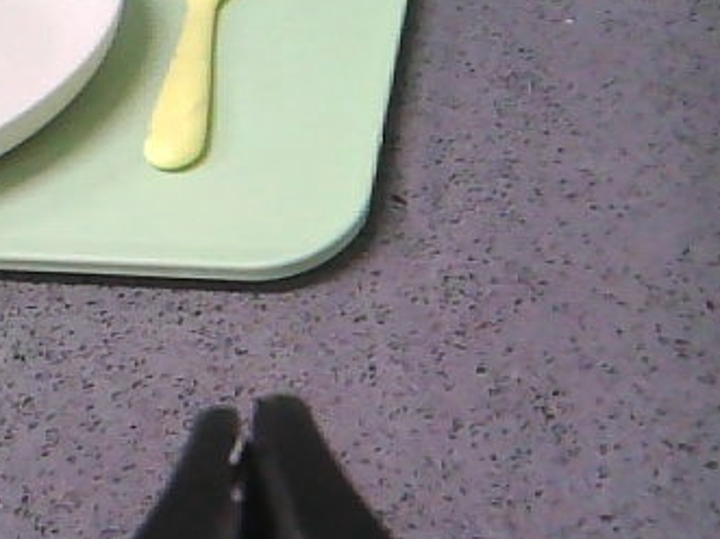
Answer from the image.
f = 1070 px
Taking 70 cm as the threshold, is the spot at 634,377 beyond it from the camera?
no

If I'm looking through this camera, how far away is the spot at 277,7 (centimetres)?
43.9

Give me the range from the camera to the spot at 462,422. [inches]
11.7

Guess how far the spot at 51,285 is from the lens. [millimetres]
346

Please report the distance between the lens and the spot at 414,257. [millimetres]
339

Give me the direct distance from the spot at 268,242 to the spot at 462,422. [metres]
0.089

